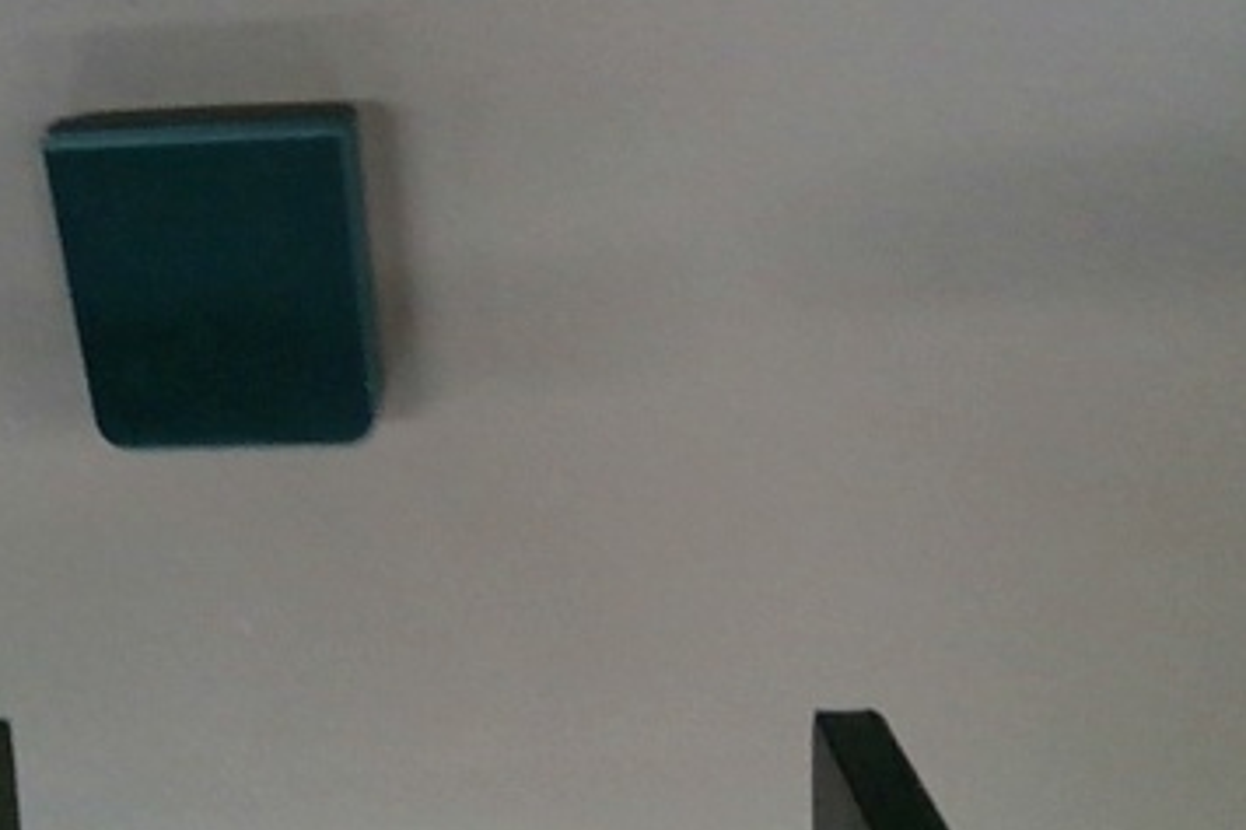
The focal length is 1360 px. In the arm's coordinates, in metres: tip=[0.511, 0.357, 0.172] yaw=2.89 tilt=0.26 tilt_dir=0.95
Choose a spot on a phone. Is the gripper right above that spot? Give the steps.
Phone: pixel (225, 278)
Where the gripper would land: (520, 240)
Error right in the image ≈ -0.067 m
Error up in the image ≈ -0.003 m
Image right, in the arm's axes = (cos(yaw), sin(yaw)) = (cos(2.89), sin(2.89)) = (-0.969, 0.249)
Image up, in the arm's axes = (-sin(yaw), cos(yaw)) = (-0.249, -0.969)
Move = error right × image right + error up × image up = -0.067 × (-0.969, 0.249) + (-0.003) × (-0.249, -0.969) = (0.066, -0.014) m
Goal = tip + move = (0.511, 0.357) + (0.066, -0.014) = (0.577, 0.343) m
Distance to move = √(0.066² + (-0.014)²) = 0.067 m
Lined up (within 0.02 m)? 0.067 ≥ 0.02, so no
